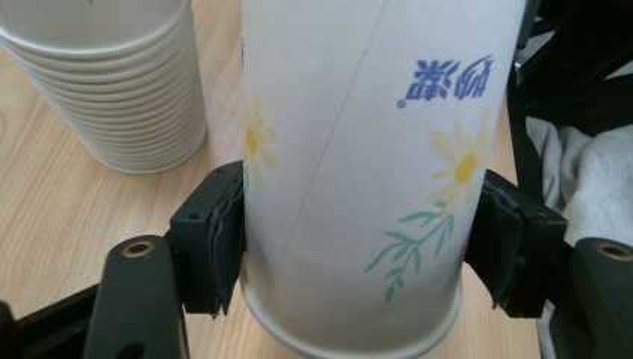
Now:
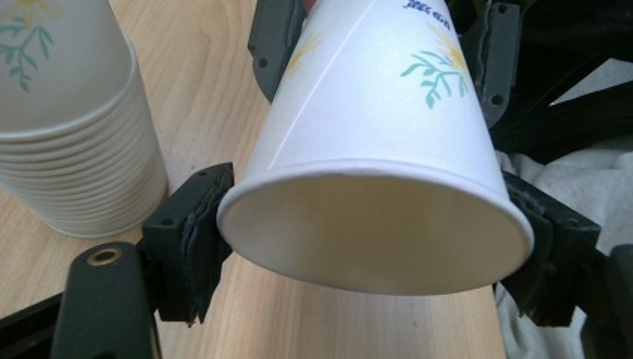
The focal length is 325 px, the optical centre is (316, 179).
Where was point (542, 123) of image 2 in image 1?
[598, 93]
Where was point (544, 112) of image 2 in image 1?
[601, 81]
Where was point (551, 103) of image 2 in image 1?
[611, 72]
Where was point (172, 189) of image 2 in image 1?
[211, 133]
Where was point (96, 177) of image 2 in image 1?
[145, 107]
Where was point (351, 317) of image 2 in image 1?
hidden
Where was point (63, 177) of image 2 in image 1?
[115, 104]
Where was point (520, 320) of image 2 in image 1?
hidden
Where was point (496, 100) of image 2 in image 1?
moved
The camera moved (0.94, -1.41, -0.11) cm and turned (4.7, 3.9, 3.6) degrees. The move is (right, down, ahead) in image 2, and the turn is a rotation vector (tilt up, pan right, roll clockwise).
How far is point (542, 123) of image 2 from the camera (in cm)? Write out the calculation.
In image 1: (598, 93)
Lens distortion: small
With the camera's turn undone = (598, 93) rotated by (-4.7, -3.9, -3.6) degrees = (552, 109)
Parallax in y = 109 - 123 = -14 px
Pixels from centre = 109 - 179 = -70 px
Depth = (focal length * move down - pixels from centre * move ahead) / parallax = (325 * (-1.41) - (-70) * (-0.11)) / (-14) = (-458.25 - 7.7) / (-14) = -465.95 / (-14) = 33.3 cm
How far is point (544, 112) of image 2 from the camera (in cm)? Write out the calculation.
In image 1: (601, 81)
Lens distortion: small
With the camera's turn undone = (601, 81) rotated by (-4.7, -3.9, -3.6) degrees = (553, 98)
Parallax in y = 98 - 112 = -14 px
Pixels from centre = 98 - 179 = -81 px
Depth = (focal length * move down - pixels from centre * move ahead) / parallax = (325 * (-1.41) - (-81) * (-0.11)) / (-14) = (-458.25 - 8.91) / (-14) = -467.16 / (-14) = 33.4 cm
